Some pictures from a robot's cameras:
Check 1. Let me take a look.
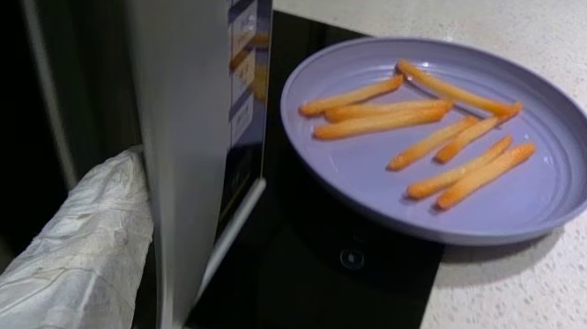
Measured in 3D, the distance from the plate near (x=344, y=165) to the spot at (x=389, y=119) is 5.3 cm.
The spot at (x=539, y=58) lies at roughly 47.5 cm from the camera.
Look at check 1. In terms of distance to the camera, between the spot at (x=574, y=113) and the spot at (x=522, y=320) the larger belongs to the spot at (x=574, y=113).
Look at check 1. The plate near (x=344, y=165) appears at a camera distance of 34.1 cm.
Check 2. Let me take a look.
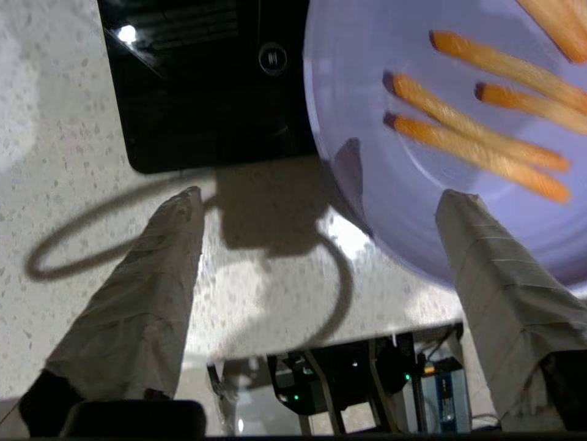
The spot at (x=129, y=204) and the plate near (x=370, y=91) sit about 12.6 cm from each other.
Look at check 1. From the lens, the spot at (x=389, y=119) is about 37.1 cm away.
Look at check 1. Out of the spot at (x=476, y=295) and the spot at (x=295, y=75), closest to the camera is the spot at (x=476, y=295).
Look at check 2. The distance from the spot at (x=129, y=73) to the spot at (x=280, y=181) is 8.4 cm.
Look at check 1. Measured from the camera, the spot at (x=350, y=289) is 27.8 cm away.
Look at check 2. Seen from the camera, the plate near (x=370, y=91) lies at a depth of 18.7 cm.
